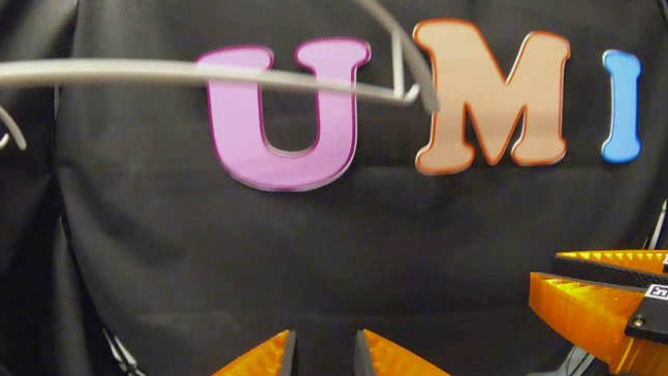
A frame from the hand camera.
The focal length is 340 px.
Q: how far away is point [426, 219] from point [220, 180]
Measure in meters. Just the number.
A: 0.248
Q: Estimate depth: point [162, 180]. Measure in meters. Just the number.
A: 0.365
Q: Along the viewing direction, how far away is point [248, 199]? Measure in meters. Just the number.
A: 0.369
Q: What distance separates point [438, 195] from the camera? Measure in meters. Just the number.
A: 0.374
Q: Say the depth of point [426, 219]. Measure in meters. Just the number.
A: 0.379
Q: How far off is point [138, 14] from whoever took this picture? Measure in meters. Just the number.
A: 0.318
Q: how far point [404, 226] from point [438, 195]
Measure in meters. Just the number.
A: 0.058
